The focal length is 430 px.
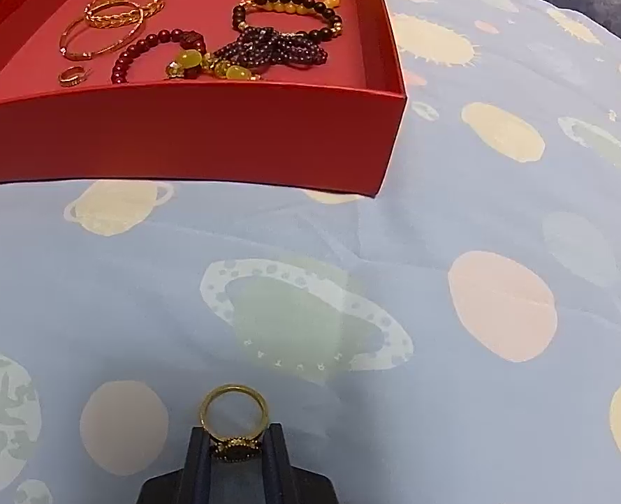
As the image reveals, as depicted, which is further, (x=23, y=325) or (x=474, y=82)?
(x=474, y=82)

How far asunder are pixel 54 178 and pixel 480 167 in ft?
0.632

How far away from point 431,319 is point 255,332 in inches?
2.39

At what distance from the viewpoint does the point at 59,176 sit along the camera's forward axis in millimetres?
167

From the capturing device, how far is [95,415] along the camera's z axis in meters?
0.117

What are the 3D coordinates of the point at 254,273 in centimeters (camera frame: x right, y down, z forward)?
(-1.9, 0.8, 15.0)

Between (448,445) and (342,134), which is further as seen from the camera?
(342,134)

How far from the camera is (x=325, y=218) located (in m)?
0.165

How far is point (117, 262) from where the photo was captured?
148mm

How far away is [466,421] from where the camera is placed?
12.6 centimetres

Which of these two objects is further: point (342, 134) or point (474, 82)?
point (474, 82)

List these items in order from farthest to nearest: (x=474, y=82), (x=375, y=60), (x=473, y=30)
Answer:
(x=473, y=30) → (x=474, y=82) → (x=375, y=60)

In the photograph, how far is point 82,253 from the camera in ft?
0.489

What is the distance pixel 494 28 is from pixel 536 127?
0.130 metres

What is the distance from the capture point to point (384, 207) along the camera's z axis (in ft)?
0.559

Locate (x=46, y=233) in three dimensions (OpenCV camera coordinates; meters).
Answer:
(-0.106, -0.012, 0.153)

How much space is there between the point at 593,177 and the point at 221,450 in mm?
231

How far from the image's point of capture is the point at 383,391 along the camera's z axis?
5.11 inches

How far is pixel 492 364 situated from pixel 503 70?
0.681 ft

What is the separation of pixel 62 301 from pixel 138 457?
0.214ft

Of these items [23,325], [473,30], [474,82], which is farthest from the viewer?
[473,30]

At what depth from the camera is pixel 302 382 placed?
12.9 centimetres

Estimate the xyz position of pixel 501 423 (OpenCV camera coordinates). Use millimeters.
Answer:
(66, 53, 127)
